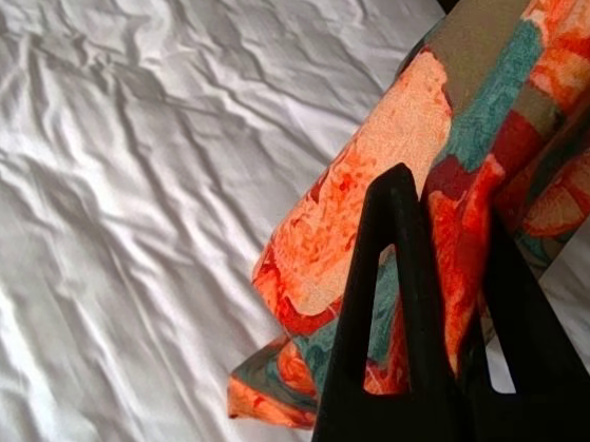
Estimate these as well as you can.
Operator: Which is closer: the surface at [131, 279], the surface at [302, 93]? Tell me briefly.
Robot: Going with the surface at [131, 279].
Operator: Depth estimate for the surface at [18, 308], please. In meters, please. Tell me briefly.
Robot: Maybe 0.597m.
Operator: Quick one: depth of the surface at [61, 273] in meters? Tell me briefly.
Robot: That's 0.622m.
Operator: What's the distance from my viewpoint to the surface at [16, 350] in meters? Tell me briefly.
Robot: 0.579m or so.
